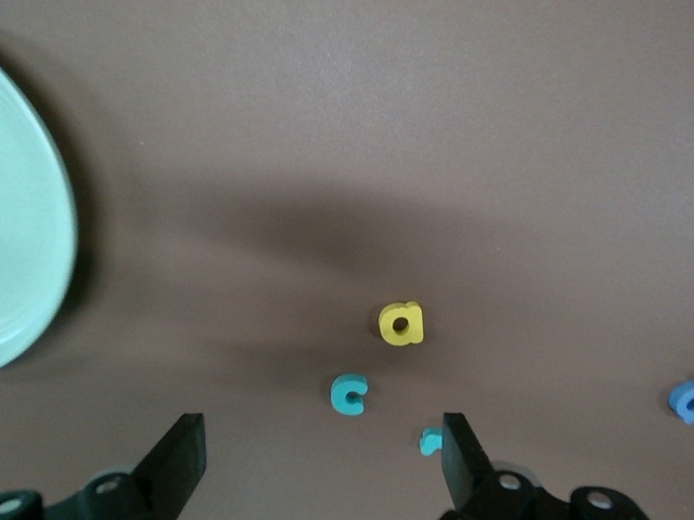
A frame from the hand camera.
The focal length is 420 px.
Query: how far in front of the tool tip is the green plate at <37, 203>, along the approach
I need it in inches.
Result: 2.4 inches forward.
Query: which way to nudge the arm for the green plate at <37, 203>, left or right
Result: That's left.
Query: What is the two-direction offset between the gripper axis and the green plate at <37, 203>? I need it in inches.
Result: Shift 6.0 inches left and 3.5 inches up.
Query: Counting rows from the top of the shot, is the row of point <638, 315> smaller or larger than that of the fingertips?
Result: The row number is smaller for point <638, 315>.
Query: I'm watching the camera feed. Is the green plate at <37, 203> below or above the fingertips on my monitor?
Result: The green plate at <37, 203> appears above the fingertips in the picture.
